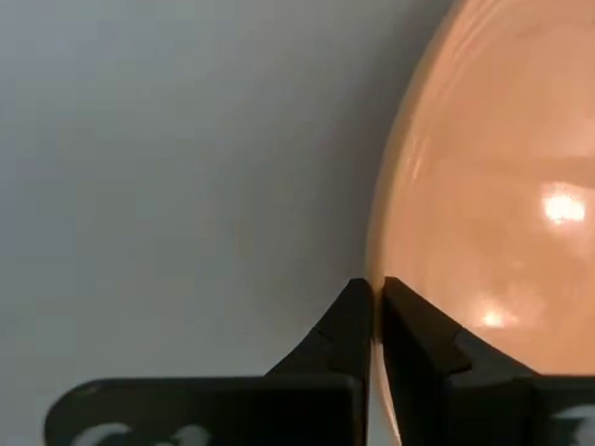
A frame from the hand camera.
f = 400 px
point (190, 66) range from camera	4.4 in
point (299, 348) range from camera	2.7 in
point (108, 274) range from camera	4.5 in
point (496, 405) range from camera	1.6 in
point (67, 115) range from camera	4.0 in
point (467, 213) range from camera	5.0 in
